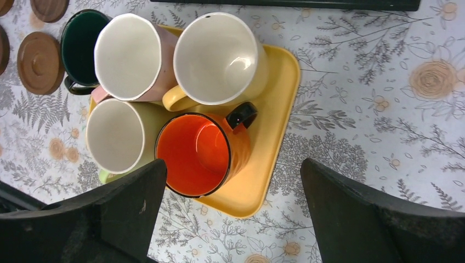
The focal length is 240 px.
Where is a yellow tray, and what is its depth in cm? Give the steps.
Location: (238, 198)
Edges: (224, 212), (293, 56)
Span in pixels = √((293 − 224)² + (212 − 56)²) = 171 px
Real span ≈ 21.8 cm
Distance from the camera = focal length × real span / span in pixels = 240 × 21.8 / 171 = 30.6 cm
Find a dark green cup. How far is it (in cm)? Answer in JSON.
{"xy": [88, 22], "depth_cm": 28.4}
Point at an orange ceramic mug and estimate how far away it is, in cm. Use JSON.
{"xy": [202, 147], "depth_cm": 32.1}
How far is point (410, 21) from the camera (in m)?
0.24
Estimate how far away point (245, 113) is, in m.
0.24
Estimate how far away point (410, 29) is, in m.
0.25
